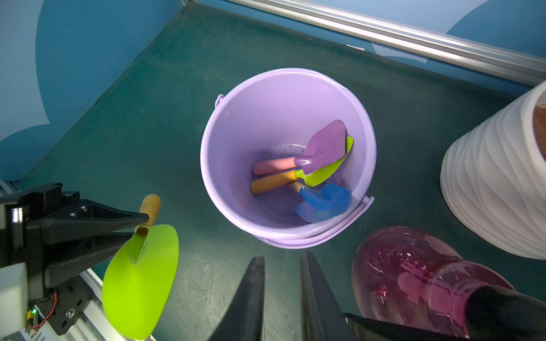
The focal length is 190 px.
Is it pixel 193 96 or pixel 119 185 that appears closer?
pixel 119 185

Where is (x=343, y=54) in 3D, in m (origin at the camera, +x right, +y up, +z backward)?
(0.183, 0.258, -0.501)

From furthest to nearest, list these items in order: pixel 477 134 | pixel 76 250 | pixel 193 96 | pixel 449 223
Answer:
pixel 193 96
pixel 449 223
pixel 477 134
pixel 76 250

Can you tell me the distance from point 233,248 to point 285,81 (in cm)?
29.1

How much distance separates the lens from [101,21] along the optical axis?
511mm

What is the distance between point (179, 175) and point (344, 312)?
403mm

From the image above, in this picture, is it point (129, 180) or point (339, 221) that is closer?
point (339, 221)

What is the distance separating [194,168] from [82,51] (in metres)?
0.436

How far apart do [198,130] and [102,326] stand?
38.8cm

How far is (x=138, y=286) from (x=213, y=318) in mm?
203

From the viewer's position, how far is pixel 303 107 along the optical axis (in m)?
0.296

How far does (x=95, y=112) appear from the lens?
53.3 centimetres

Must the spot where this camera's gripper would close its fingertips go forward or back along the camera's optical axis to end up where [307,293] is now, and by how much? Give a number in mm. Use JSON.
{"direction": "back", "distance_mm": 23}

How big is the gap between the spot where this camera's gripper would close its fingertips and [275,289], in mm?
285

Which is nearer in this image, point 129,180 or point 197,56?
point 129,180

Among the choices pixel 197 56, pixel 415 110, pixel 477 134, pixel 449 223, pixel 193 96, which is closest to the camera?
pixel 477 134

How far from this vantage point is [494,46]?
1.163 feet

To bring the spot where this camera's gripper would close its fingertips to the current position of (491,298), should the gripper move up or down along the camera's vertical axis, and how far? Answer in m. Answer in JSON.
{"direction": "down", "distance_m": 0.043}

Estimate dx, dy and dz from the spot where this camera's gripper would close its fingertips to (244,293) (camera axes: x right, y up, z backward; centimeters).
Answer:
(-1.1, 0.6, 2.7)

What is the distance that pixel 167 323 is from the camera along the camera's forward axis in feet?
1.090

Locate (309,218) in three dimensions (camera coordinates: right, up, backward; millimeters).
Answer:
(40, -60, -209)

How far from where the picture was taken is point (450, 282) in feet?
0.544

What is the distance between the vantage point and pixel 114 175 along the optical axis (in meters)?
0.453

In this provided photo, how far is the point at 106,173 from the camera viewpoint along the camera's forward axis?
45.7 cm

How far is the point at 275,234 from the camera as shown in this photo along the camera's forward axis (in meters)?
0.197

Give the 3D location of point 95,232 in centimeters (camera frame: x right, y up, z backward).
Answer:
(-17.4, -6.6, -18.7)

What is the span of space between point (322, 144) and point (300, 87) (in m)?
0.085
